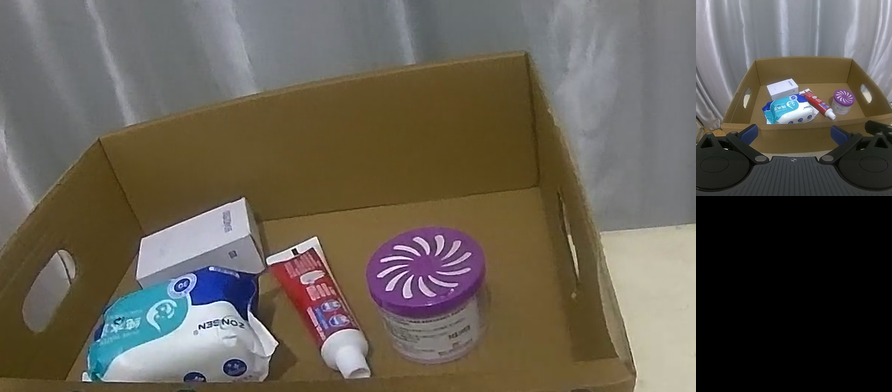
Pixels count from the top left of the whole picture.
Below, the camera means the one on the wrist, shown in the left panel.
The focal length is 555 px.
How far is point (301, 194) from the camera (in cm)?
41.2
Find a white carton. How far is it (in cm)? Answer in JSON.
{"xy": [199, 245], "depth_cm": 36.9}
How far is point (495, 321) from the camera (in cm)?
29.5
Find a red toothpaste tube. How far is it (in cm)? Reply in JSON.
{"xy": [321, 304], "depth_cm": 29.6}
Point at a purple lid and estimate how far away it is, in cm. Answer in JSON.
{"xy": [430, 293], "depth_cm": 25.2}
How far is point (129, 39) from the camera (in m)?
0.490
